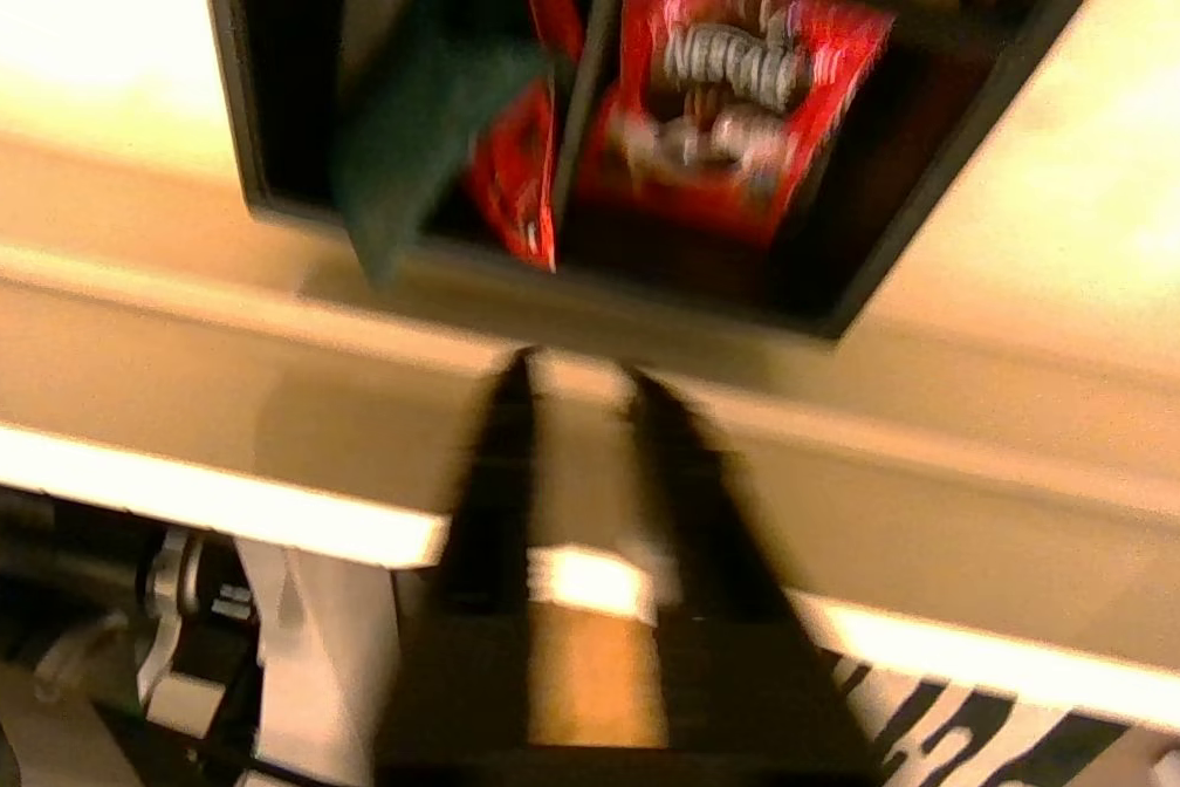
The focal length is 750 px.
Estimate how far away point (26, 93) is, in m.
0.252
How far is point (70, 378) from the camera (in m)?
0.191
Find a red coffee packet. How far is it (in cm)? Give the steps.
Pixel: (740, 68)
Opposite edges: (621, 74), (832, 131)
Apparent size = sqrt((832 - 621)^2 + (131 - 74)^2) = 219 px
Real size: about 5.9 cm
Distance from the camera = focal length * real size / apparent size = 750 * 5.9 / 219 = 20.2 cm
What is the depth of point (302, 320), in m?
0.215
